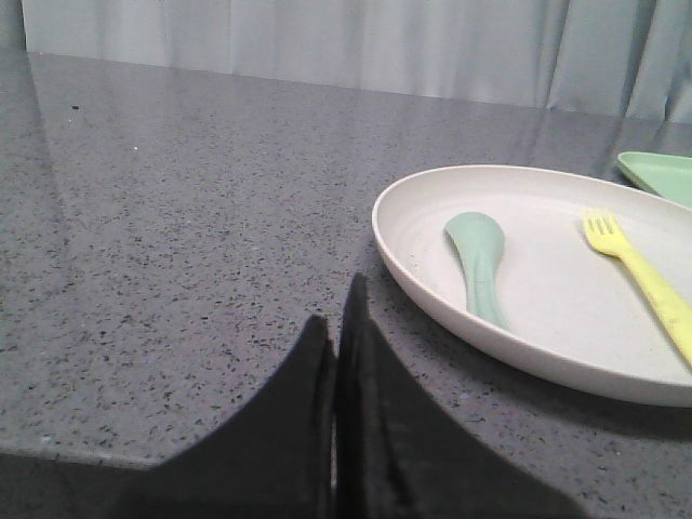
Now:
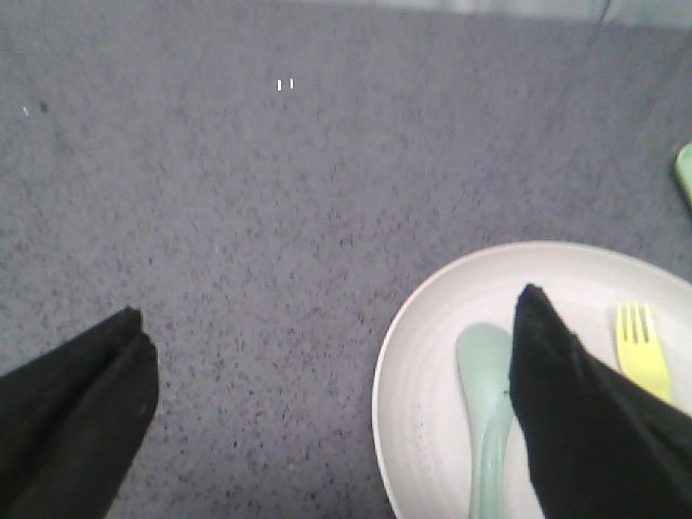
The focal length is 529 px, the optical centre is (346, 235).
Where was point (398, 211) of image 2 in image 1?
[385, 171]
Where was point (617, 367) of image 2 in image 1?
[589, 248]
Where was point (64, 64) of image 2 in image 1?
[96, 92]
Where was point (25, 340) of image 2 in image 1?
[41, 208]
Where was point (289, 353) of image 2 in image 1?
[290, 231]
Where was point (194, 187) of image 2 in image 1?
[205, 149]
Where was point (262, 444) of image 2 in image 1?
[265, 273]
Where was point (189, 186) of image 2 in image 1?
[201, 149]
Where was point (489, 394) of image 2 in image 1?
[476, 243]
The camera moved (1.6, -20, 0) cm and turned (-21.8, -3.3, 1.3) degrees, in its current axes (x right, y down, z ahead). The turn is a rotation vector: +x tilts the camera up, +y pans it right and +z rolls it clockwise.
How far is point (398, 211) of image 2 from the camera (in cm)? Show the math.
Match in image 1: (385, 171)
Lens distortion: small
Corrected for the turn = (385, 171) rotated by (21.8, 3.3, -1.3) degrees = (419, -57)
Shift in y = -57 - 211 = -268 px
Pixels from centre = -57 - 235 = -292 px
Depth = (focal length · move down - pixels from centre · move ahead) / shift = (529 · (-20) - (-292) · 0) / (-268) = (-10580 - 0) / (-268) = -10580 / (-268) = 39.5 cm
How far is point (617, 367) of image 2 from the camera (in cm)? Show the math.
Match in image 1: (589, 248)
Lens distortion: small
Corrected for the turn = (589, 248) rotated by (21.8, 3.3, -1.3) degrees = (644, 29)
Shift in y = 29 - 367 = -338 px
Pixels from centre = 29 - 235 = -206 px
Depth = (focal length · move down - pixels from centre · move ahead) / shift = (529 · (-20) - (-206) · 0) / (-338) = (-10580 - 0) / (-338) = -10580 / (-338) = 31.3 cm
